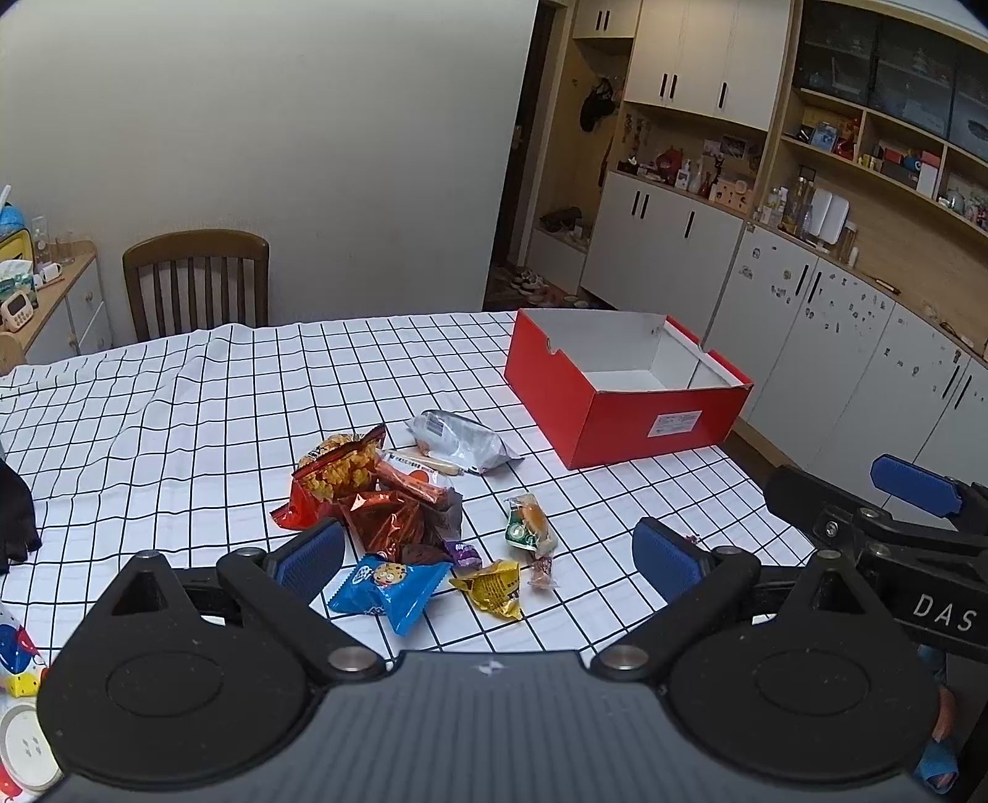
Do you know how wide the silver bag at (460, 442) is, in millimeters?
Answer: From the image, the width of the silver bag at (460, 442) is estimated at 52 mm.
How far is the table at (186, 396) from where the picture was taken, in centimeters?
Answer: Along the camera's viewing axis, the table at (186, 396) is 51.2 cm out.
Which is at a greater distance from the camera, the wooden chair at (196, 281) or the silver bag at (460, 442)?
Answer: Of the wooden chair at (196, 281) and the silver bag at (460, 442), the more distant from the viewpoint is the wooden chair.
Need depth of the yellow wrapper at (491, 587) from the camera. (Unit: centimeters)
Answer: The distance between the lens and the yellow wrapper at (491, 587) is 35.6 cm.
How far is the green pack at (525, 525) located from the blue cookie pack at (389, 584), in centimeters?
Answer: Straight-line distance, the green pack at (525, 525) to the blue cookie pack at (389, 584): 14.0 cm.
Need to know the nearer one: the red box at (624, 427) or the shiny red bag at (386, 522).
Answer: Weighing the red box at (624, 427) against the shiny red bag at (386, 522) for camera distance, the nearer is the shiny red bag.
